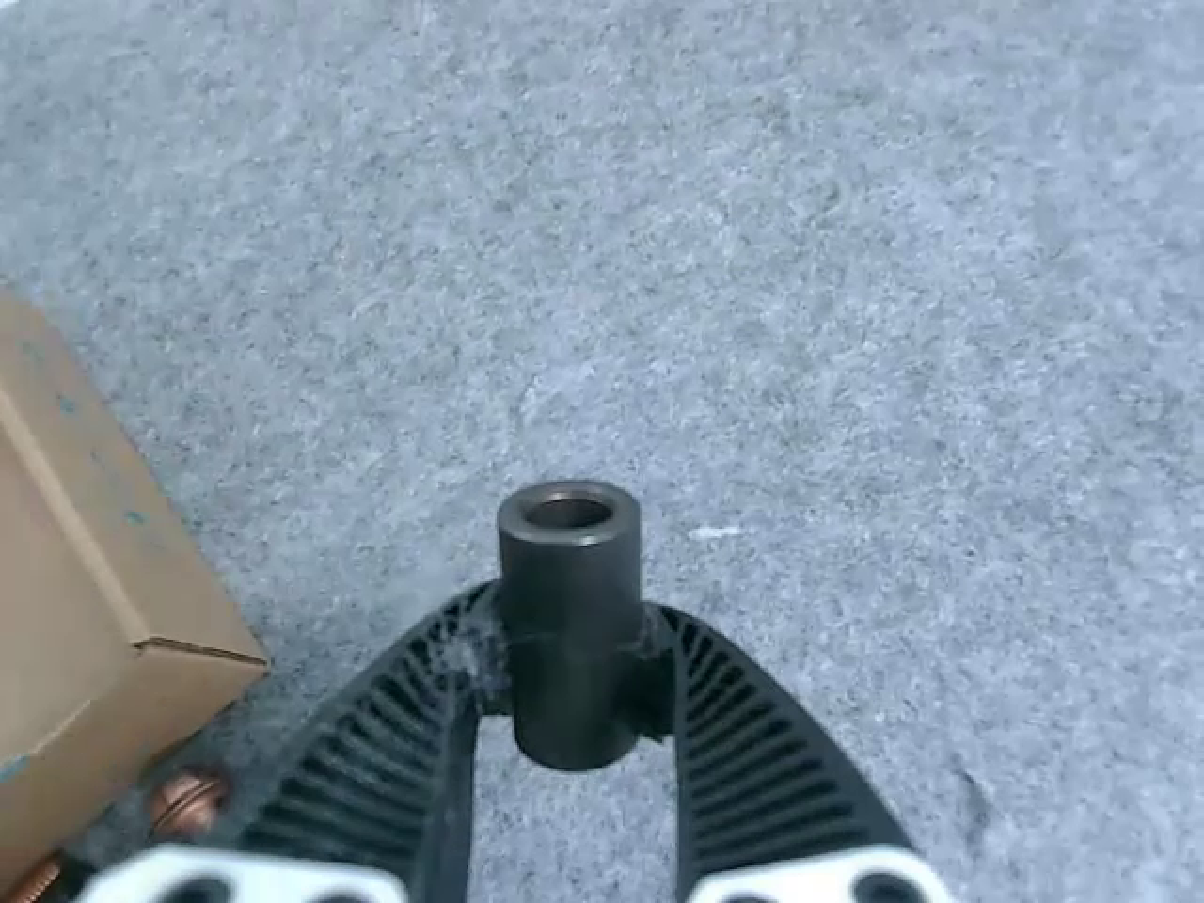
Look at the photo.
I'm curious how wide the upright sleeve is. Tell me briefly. 0.7 inches or so.
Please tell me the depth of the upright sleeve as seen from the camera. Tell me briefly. The depth is 4.1 inches.
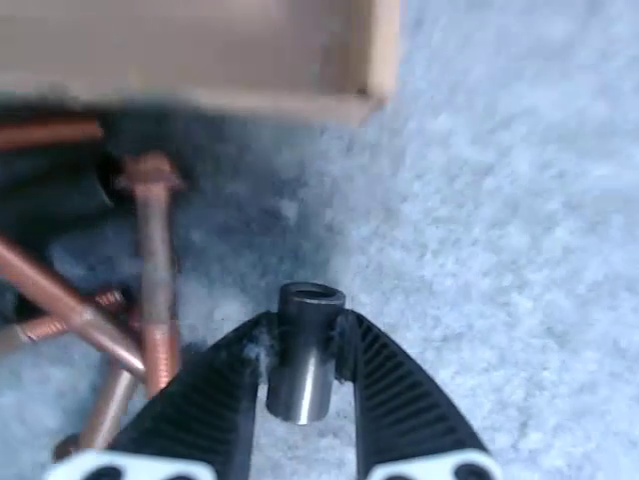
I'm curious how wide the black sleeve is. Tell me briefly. 0.6 inches or so.
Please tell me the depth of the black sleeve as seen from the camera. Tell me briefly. The depth is 4.5 inches.
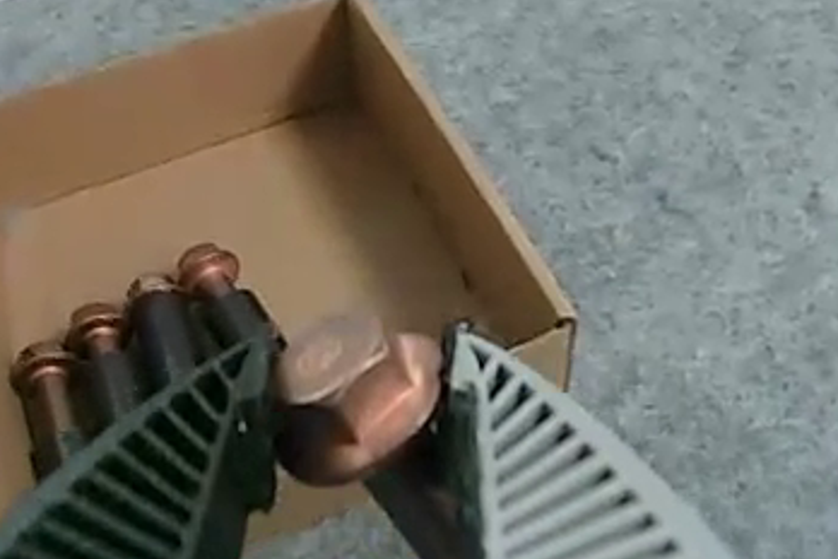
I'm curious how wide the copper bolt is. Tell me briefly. 0.7 inches or so.
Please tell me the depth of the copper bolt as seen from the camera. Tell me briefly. The depth is 4.8 inches.
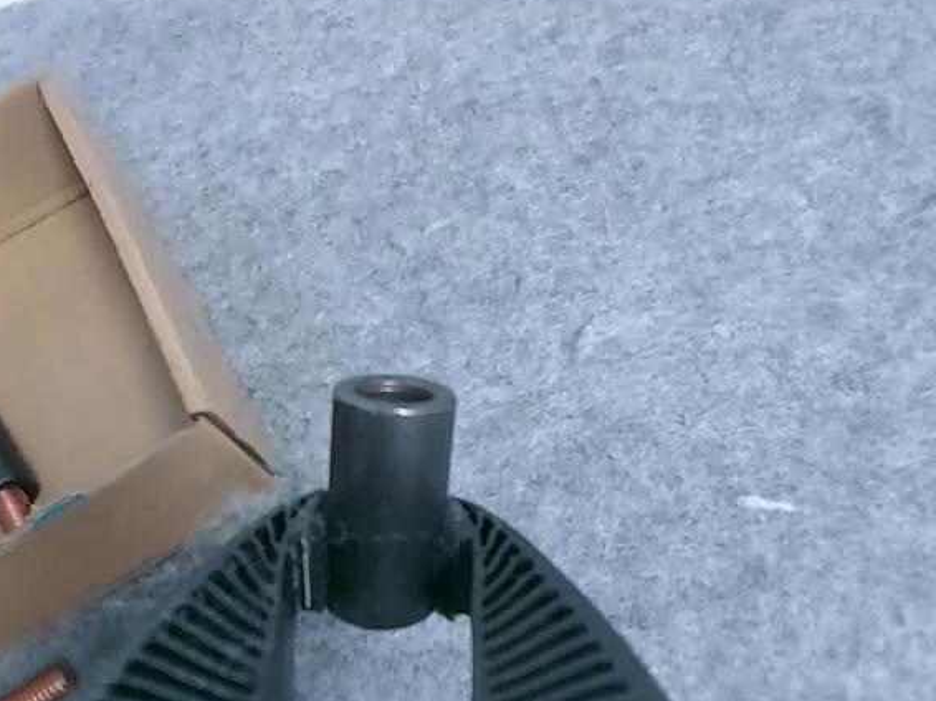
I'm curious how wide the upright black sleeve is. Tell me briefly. 0.7 inches or so.
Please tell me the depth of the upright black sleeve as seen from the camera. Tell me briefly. The depth is 4.2 inches.
